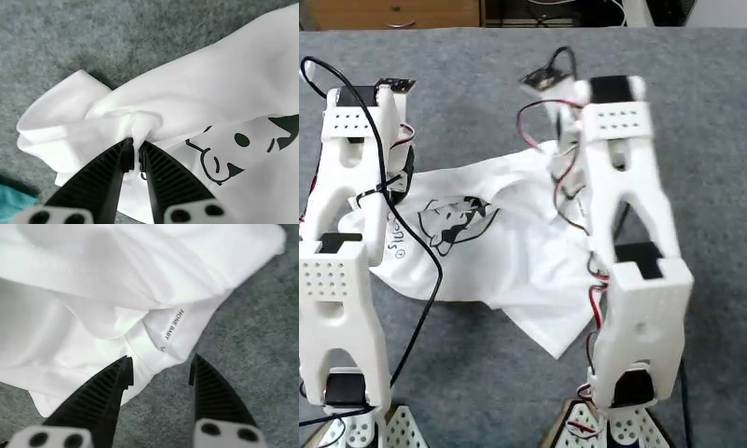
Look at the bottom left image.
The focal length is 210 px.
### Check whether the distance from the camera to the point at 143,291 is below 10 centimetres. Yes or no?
no

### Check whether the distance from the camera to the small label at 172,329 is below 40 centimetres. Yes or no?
yes

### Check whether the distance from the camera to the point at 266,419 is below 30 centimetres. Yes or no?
yes

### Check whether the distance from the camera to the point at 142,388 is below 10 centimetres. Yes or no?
no

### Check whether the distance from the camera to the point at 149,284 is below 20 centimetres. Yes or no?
yes

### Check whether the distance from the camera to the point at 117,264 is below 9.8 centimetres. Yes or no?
no

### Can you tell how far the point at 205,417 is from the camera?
The distance from the camera to the point at 205,417 is 8.2 centimetres.

